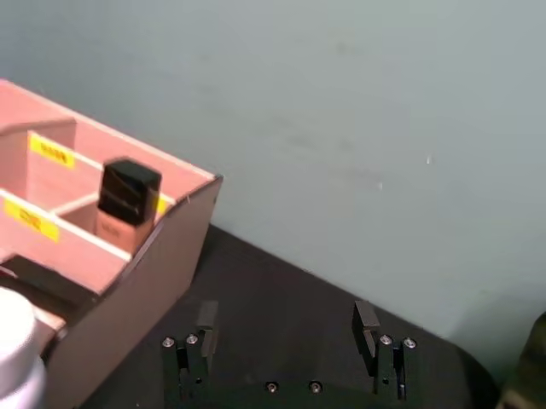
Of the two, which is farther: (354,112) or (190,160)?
(190,160)

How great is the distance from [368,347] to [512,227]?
0.35 meters

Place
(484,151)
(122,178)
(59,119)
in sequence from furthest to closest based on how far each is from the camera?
(484,151), (59,119), (122,178)

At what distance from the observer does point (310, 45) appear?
0.40 meters

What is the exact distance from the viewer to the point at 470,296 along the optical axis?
1.416 feet

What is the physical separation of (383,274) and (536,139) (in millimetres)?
235

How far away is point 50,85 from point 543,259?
0.74 meters

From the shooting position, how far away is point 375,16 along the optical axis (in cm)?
36.9

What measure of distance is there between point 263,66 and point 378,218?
9.64 inches

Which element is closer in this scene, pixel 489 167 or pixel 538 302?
pixel 489 167

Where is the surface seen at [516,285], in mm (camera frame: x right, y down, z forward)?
(303, 99, 410)

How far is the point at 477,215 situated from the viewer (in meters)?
0.40

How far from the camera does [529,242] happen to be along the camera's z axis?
0.39 metres

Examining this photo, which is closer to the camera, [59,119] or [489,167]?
[59,119]

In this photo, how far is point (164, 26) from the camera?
1.470ft

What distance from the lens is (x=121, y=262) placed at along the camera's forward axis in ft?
0.75

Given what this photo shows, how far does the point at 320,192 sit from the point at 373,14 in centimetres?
21.6

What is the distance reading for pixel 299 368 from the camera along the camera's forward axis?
1.073ft

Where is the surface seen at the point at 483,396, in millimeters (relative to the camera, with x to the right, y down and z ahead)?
(242, 219, 379)

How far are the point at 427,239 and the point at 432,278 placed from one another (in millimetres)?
55

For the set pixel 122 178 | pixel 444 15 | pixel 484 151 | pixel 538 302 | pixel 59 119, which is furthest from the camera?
pixel 538 302

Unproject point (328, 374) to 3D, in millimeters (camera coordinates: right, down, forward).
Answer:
(58, 169, 333)

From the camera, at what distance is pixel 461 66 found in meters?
0.36
